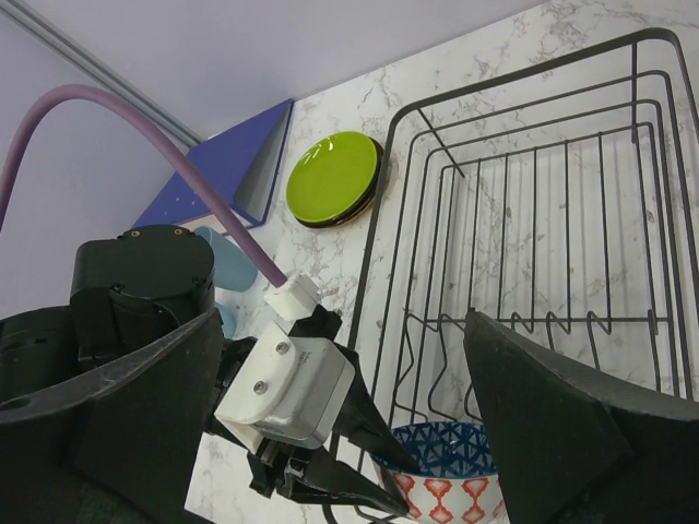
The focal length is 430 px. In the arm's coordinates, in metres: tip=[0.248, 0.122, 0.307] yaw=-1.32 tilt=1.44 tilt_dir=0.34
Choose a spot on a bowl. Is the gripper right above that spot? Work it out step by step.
Bowl: pixel (454, 486)
Going straight down, the gripper lands at: (545, 437)
Offset right in the image ≈ -0.035 m
Offset up in the image ≈ -0.041 m
Image right, in the arm's axes = (cos(yaw), sin(yaw)) = (cos(-1.32), sin(-1.32)) = (0.248, -0.969)
Image up, in the arm's axes = (-sin(yaw), cos(yaw)) = (0.969, 0.248)
Move = offset right × image right + offset up × image up = -0.035 × (0.248, -0.969) + (-0.041) × (0.969, 0.248) = (-0.048, 0.024) m
New position = tip + move = (0.248, 0.122) + (-0.048, 0.024) = (0.200, 0.146) m
Length of the move = √((-0.048)² + 0.024²) = 0.054 m
Lined up (within 0.02 m)? 0.054 ≥ 0.02, so no
